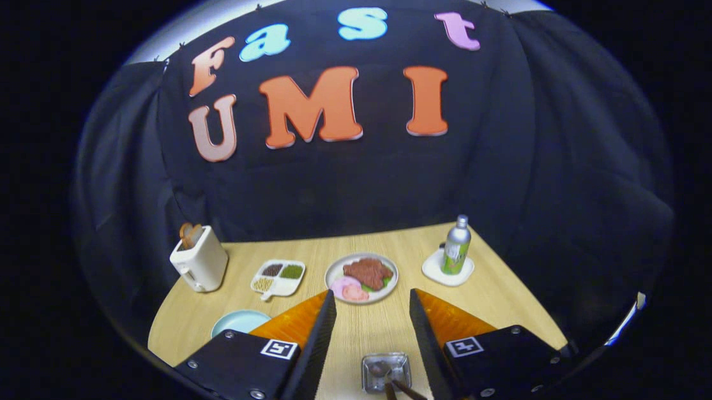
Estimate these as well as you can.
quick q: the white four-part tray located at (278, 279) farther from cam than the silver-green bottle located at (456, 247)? Yes
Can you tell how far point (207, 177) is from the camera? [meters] Roughly 0.818 m from the viewpoint.
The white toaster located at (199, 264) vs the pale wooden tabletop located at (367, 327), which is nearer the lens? The pale wooden tabletop, I think.
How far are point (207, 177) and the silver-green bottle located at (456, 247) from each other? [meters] Just about 1.055 m.
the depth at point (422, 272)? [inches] Around 22.1 in.
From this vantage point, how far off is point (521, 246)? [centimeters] It's 78.6 cm away.
